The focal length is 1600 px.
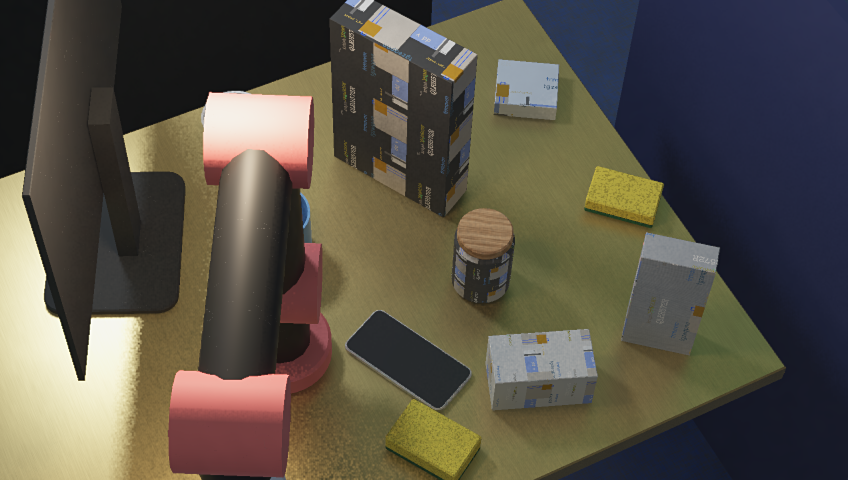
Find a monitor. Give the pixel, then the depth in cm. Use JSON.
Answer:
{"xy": [87, 170], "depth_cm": 183.8}

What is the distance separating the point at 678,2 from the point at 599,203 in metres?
0.460

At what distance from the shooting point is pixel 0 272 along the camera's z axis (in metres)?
2.050

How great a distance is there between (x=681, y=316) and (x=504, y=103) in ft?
1.412

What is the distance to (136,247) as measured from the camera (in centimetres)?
204.4

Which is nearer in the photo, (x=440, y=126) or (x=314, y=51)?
(x=440, y=126)

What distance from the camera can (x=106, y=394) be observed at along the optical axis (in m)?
1.954

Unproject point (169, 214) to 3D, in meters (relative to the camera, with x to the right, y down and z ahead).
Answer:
(-0.334, -0.033, 2.097)

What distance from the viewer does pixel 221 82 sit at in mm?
2648

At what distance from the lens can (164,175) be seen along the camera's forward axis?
2133mm

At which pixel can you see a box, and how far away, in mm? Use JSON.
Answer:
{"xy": [540, 369], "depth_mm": 1912}

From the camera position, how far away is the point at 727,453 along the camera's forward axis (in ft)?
9.358

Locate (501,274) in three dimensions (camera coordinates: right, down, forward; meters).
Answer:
(0.097, 0.043, 1.995)

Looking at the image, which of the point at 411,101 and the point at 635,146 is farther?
the point at 635,146

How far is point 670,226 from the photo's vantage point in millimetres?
2119

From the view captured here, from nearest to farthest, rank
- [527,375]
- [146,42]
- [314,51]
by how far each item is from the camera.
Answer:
[527,375] < [146,42] < [314,51]

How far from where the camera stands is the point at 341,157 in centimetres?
216.1

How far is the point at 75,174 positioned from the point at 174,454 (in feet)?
1.448

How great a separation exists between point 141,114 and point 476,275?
0.859 metres
